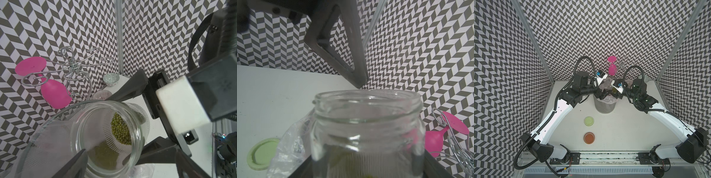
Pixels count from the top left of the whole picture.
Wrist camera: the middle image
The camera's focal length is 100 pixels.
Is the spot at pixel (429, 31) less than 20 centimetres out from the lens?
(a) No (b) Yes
a
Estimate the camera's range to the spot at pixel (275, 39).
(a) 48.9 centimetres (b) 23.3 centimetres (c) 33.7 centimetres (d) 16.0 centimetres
a
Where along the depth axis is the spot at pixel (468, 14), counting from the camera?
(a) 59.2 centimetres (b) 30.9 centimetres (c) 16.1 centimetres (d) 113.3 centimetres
b
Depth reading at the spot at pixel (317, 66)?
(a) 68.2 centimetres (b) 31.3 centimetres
a
